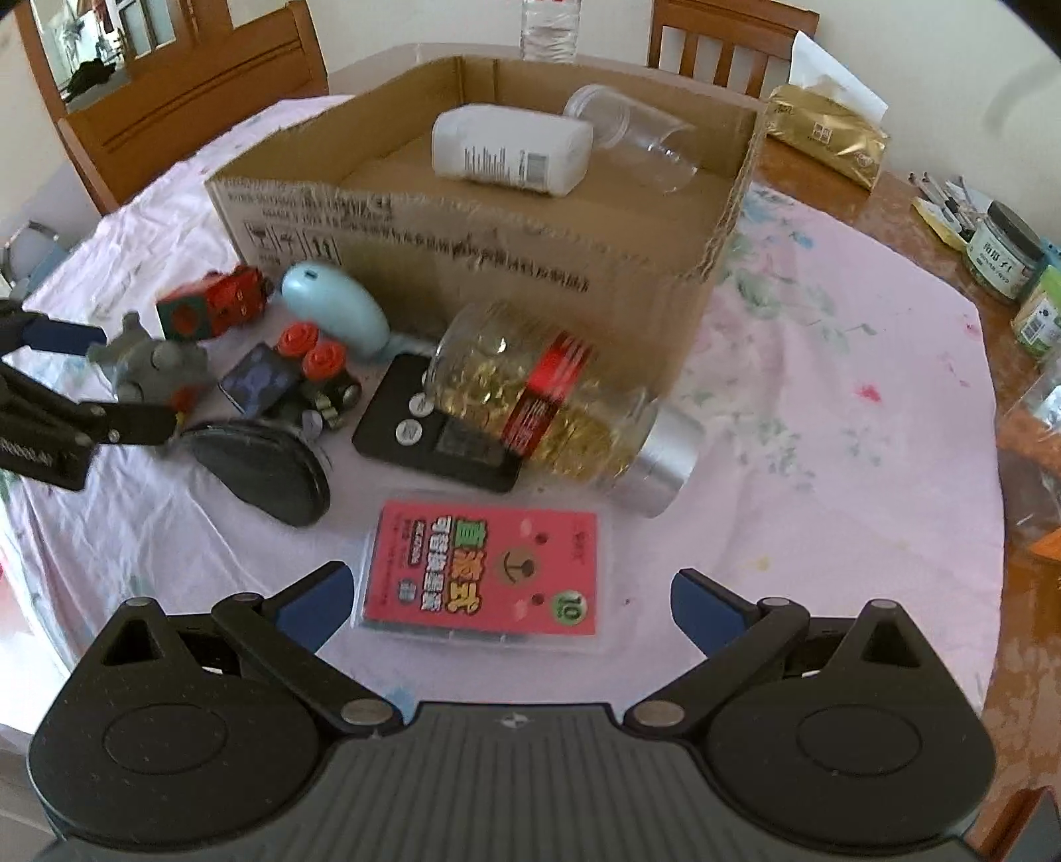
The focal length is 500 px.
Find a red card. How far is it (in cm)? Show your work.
Location: (447, 563)
Edge pixels: (373, 560), (596, 576)
Size in the image = √((596 − 373)² + (576 − 560)²) = 224 px
Real size ≈ 7.7 cm
Depth = focal length × real size ÷ size in the image = 500 × 7.7 ÷ 224 = 17.2 cm
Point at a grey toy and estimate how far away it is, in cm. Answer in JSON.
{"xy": [145, 369], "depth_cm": 18.4}
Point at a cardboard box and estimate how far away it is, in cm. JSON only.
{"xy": [617, 261], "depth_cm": 14.2}
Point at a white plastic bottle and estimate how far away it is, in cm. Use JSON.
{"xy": [499, 144], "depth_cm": 24.0}
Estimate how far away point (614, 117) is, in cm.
25.9
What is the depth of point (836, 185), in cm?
33.8
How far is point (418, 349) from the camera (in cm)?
22.5
